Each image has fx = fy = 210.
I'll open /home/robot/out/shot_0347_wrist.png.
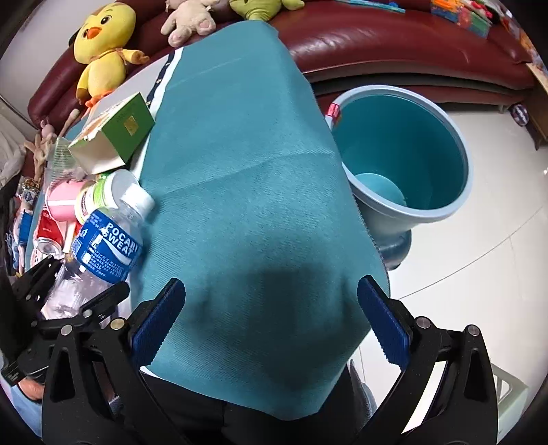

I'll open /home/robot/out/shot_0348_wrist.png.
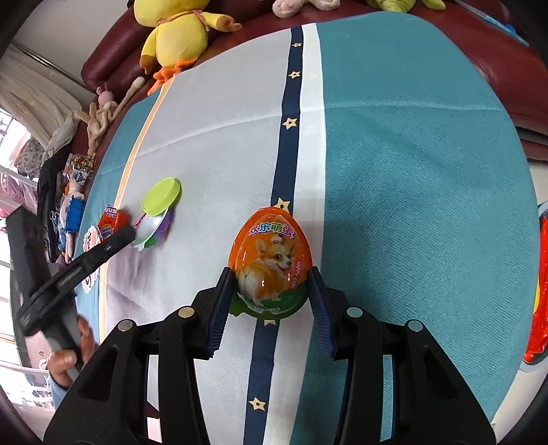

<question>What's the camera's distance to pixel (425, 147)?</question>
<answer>13.2 centimetres.</answer>
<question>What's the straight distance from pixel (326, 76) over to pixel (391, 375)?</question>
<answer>29.2 centimetres.</answer>
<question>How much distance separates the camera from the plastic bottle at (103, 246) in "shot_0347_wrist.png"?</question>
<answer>13.3 centimetres.</answer>
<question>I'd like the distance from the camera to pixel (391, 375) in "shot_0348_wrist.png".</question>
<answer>10.1 centimetres.</answer>
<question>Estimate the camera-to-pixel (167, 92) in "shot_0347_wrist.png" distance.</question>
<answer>28.9 centimetres.</answer>
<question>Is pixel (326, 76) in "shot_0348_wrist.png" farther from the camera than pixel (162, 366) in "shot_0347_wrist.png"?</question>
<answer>Yep.</answer>
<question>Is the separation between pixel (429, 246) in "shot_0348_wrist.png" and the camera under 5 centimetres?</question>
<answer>Nope.</answer>
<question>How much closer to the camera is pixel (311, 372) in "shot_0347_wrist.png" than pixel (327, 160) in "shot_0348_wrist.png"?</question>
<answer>4.2 centimetres.</answer>
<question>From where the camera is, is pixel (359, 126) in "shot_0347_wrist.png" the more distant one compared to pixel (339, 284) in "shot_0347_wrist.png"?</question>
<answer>Yep.</answer>
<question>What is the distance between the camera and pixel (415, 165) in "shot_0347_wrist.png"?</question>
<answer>34.6 centimetres.</answer>
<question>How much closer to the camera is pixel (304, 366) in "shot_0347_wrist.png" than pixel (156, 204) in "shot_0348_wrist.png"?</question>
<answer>10.0 centimetres.</answer>
